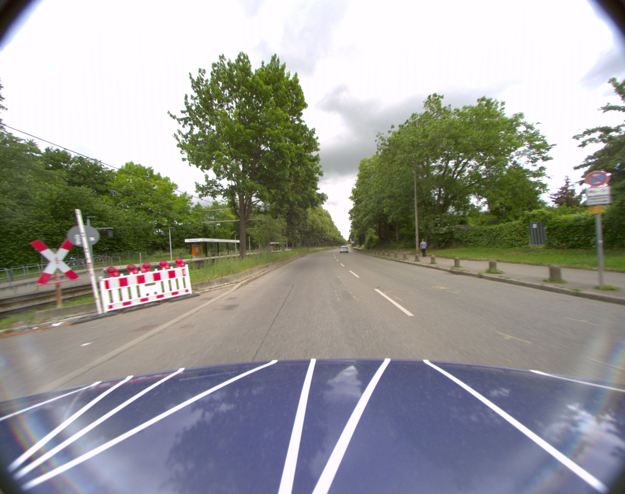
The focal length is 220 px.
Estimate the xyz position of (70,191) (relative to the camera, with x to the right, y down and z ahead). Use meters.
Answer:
(-21.18, -5.00, 19.08)

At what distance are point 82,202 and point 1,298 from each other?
1148cm

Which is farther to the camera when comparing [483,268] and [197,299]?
[483,268]

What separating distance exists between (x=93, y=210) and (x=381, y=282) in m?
26.0

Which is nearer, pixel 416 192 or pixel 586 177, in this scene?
pixel 586 177

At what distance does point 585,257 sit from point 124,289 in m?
21.6

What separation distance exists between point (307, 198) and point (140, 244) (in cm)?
2418

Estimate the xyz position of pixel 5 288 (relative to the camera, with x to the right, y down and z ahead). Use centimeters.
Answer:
(-1673, 211, 1193)

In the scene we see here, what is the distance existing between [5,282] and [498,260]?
31006 mm

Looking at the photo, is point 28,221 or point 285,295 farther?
point 28,221

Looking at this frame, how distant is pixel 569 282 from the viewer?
770cm

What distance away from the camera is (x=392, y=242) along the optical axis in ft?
121

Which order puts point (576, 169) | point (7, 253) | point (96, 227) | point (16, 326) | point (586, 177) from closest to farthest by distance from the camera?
point (16, 326) < point (586, 177) < point (576, 169) < point (7, 253) < point (96, 227)

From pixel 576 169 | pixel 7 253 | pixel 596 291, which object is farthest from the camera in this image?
pixel 7 253

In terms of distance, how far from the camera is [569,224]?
1390 cm

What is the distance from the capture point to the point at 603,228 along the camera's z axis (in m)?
12.3

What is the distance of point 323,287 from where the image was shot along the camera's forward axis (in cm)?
890

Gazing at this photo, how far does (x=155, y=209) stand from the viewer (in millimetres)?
35103

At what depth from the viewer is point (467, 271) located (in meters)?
11.5

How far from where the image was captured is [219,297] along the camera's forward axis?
748 centimetres

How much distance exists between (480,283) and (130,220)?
3362 centimetres

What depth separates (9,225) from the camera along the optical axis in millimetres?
16197

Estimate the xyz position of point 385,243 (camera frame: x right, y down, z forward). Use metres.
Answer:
(14.11, -1.29, 43.34)
